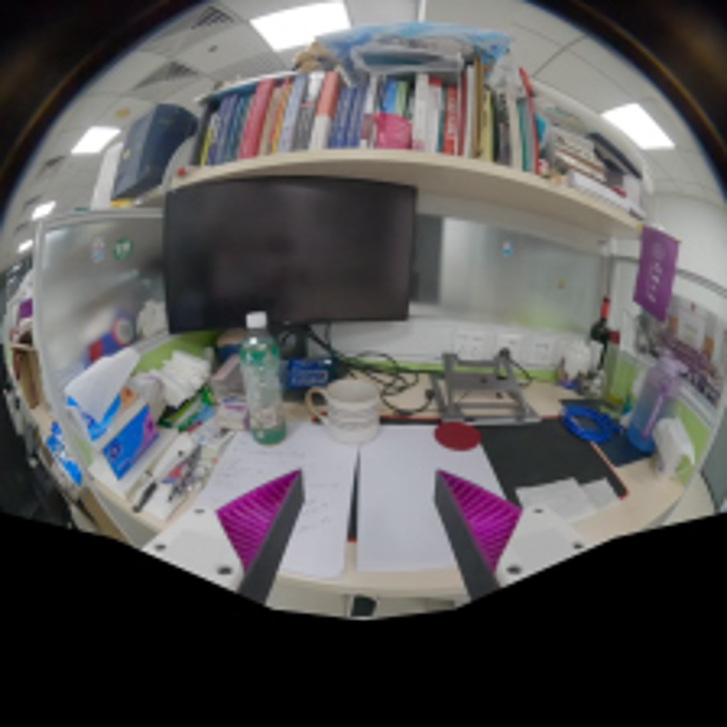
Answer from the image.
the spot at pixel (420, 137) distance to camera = 37.2 centimetres.
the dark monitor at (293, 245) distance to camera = 53.0 centimetres.
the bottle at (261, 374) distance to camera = 39.1 centimetres.
